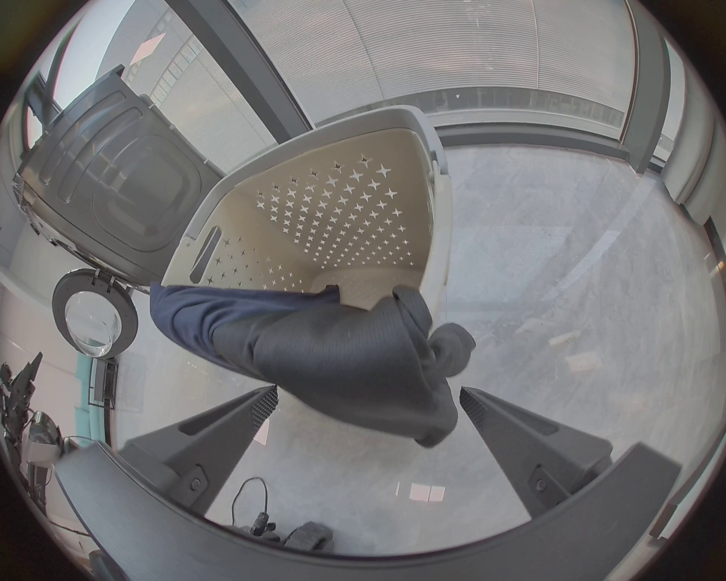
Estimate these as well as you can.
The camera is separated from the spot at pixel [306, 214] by 34.7 cm.
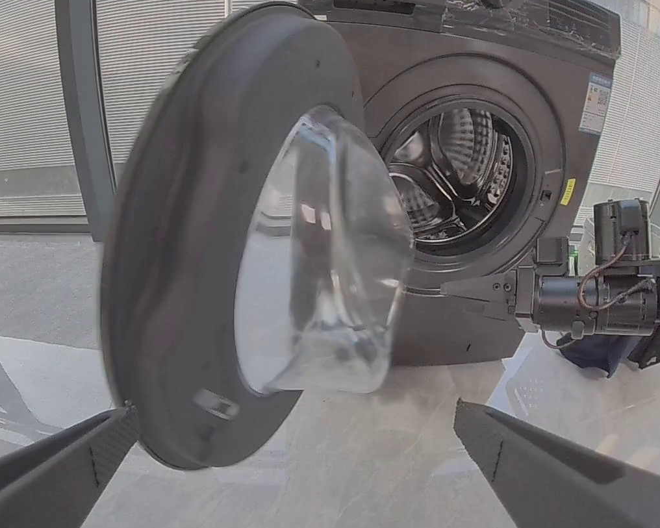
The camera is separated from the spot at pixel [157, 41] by 97.9 cm.
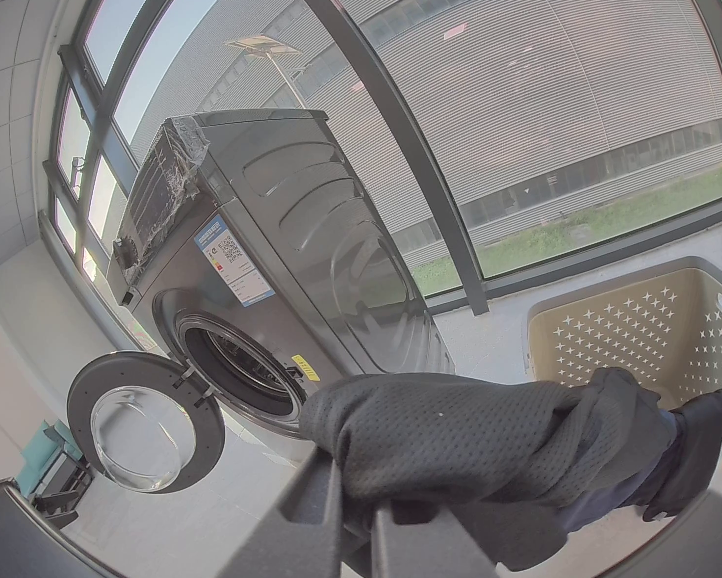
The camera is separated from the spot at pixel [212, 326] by 39.5 cm.
